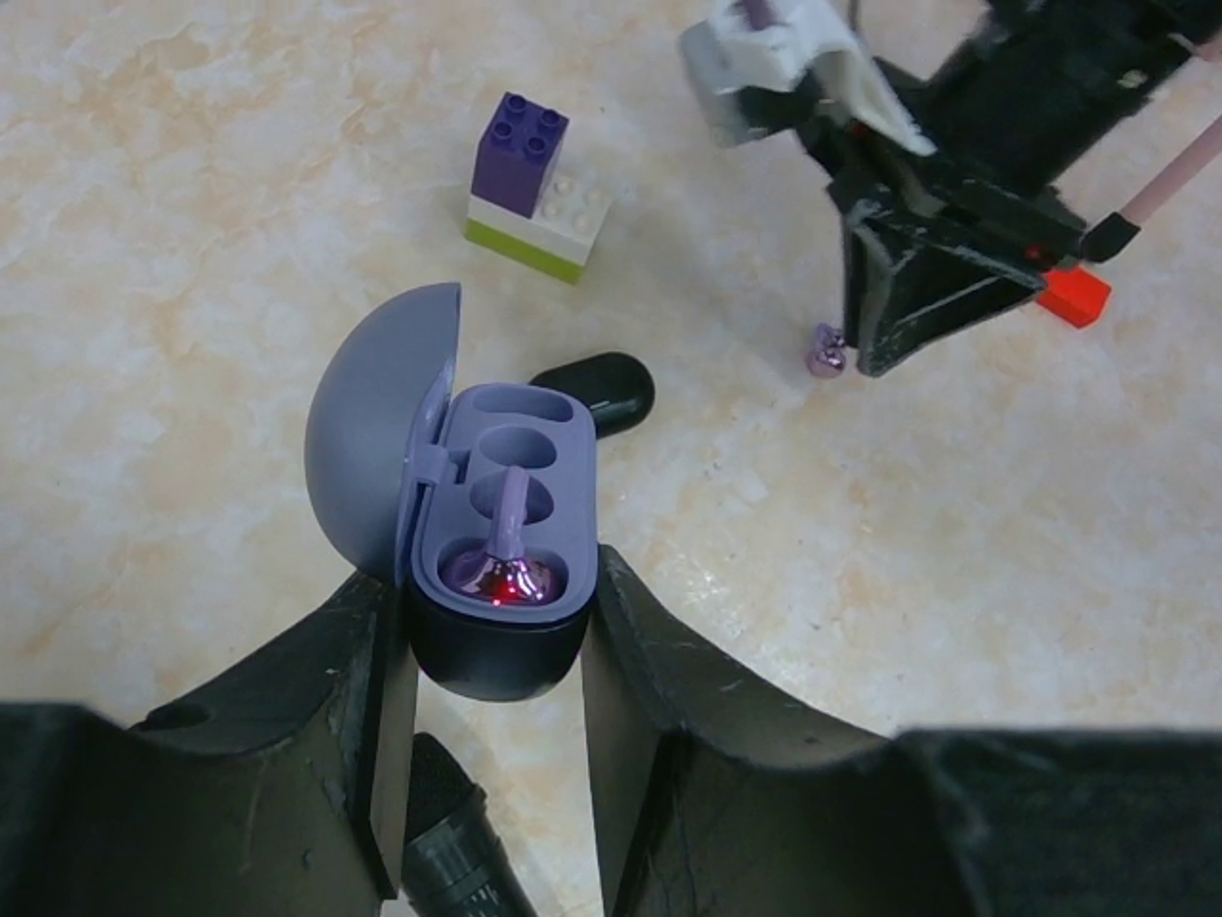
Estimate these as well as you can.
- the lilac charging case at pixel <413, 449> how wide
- Close to 0.059 m.
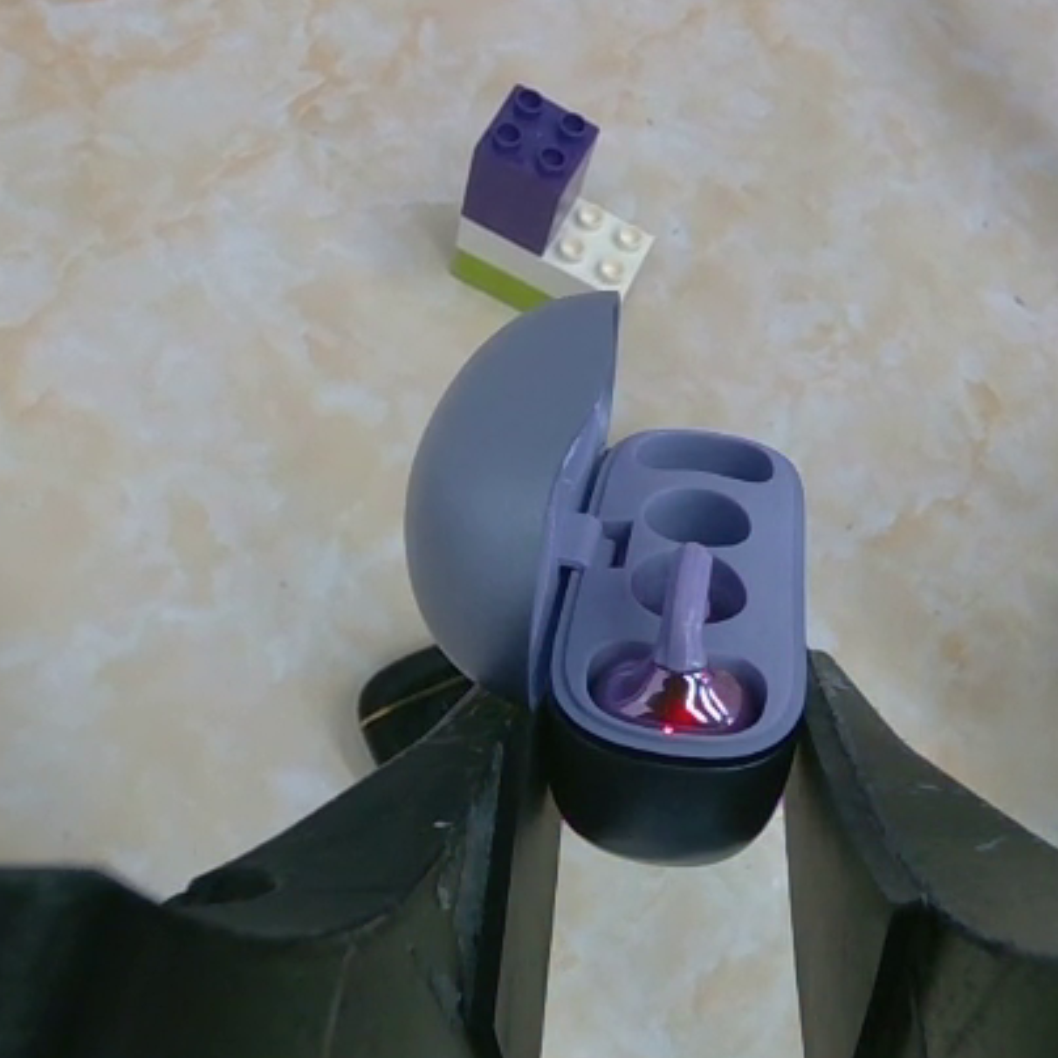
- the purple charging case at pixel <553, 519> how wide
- Close to 0.057 m.
